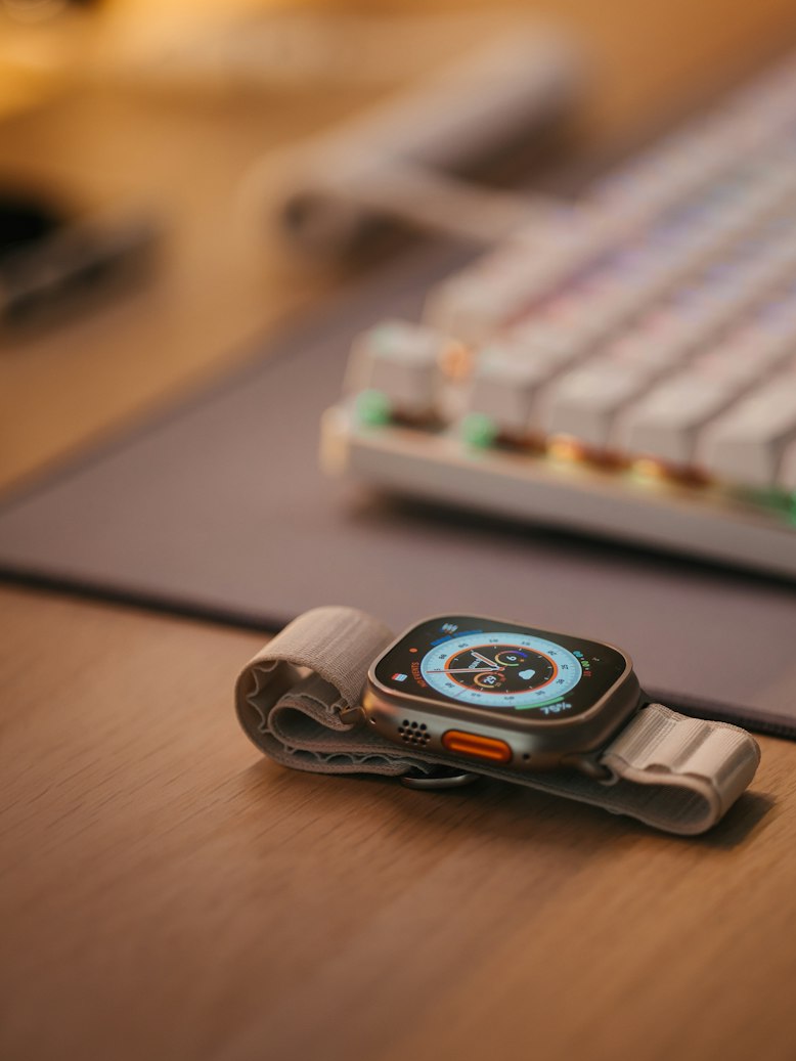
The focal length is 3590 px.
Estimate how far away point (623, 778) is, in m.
0.672
